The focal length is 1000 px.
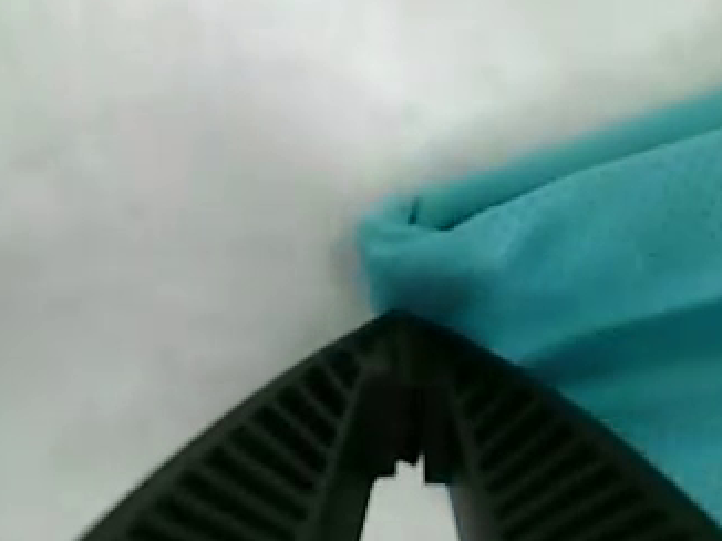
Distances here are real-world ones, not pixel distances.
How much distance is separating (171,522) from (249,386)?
3.6 centimetres

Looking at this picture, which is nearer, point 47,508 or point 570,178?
point 570,178

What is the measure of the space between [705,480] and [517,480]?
3.9cm

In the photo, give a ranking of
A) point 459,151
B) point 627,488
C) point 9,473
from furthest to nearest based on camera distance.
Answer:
1. point 9,473
2. point 459,151
3. point 627,488

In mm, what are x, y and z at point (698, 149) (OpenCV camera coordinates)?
(38, -13, 108)

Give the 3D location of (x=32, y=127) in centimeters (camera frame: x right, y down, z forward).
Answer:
(-3.8, -1.7, 12.2)

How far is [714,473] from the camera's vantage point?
124 mm

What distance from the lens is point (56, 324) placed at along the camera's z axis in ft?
0.430

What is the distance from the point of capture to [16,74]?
120 mm

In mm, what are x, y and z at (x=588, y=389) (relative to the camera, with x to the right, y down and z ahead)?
(28, 15, 123)

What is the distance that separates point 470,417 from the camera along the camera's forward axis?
108mm

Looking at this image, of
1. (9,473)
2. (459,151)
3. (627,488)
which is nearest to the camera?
(627,488)

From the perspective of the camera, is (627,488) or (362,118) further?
(362,118)

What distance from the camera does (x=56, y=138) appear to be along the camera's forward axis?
0.122 metres

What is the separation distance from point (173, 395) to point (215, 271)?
18mm

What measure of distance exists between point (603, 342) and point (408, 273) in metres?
0.025

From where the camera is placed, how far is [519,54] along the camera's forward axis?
0.111 metres

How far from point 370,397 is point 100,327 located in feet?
0.127

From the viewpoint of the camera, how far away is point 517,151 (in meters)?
0.114

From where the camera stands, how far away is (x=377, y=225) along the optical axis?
0.120 m

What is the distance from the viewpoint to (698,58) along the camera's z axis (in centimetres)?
10.8

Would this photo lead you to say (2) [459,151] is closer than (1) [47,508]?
Yes

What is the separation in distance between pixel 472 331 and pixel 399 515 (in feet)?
0.096
